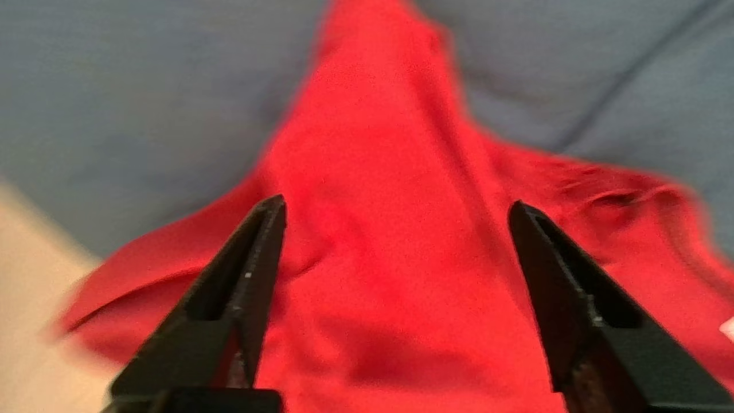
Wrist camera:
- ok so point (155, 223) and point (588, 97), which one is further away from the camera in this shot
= point (155, 223)
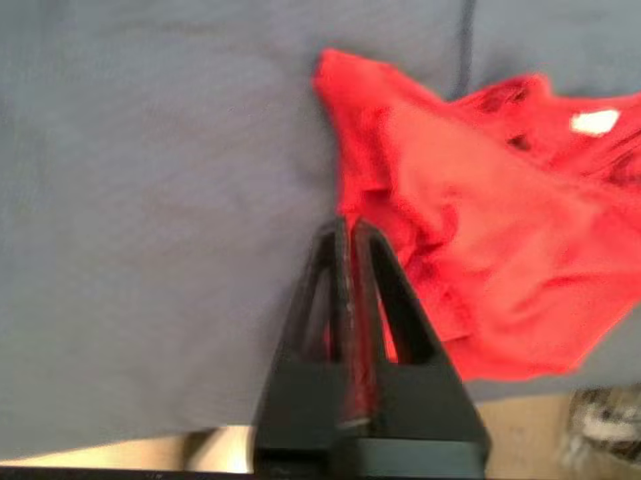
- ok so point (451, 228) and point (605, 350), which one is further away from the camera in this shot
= point (605, 350)
